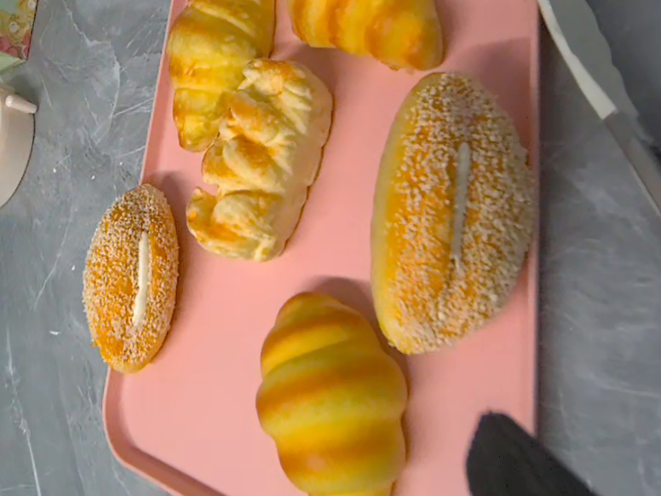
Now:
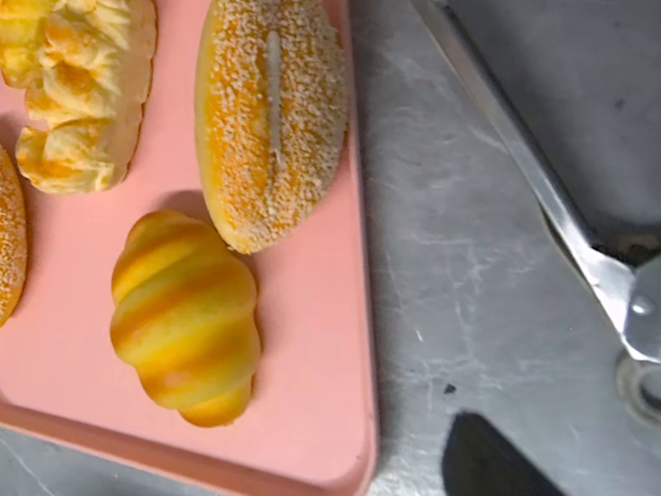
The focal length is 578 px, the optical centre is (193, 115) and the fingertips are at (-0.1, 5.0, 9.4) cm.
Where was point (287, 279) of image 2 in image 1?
[443, 390]
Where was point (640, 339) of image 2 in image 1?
out of view
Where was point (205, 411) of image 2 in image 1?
out of view
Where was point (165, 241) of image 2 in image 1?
[322, 322]
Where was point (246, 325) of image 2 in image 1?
[394, 428]
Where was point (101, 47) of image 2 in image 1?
[282, 128]
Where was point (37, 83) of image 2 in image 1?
[216, 150]
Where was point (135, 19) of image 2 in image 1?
[316, 107]
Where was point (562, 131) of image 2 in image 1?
out of view
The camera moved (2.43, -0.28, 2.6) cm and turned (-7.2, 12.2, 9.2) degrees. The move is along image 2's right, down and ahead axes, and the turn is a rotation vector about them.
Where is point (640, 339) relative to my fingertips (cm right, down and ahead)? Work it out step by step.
In image 1: out of view, so can't triangulate
Estimated depth ≈ 17.6 cm
Right of the camera ≈ 13.6 cm
Down from the camera ≈ 6.5 cm
Offset = (right, down, depth) - fingertips = (13.6, 6.5, 17.6) - (-0.1, 5.0, 9.4) = (13.7, 1.5, 8.2) cm
Between the fingers? no
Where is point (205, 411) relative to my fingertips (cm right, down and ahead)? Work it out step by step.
In image 1: out of view, so can't triangulate
Estimated depth ≈ 24.7 cm
Right of the camera ≈ 0.5 cm
Down from the camera ≈ 11.9 cm
Offset = (right, down, depth) - fingertips = (0.5, 11.9, 24.7) - (-0.1, 5.0, 9.4) = (0.6, 6.9, 15.3) cm
Between the fingers? no
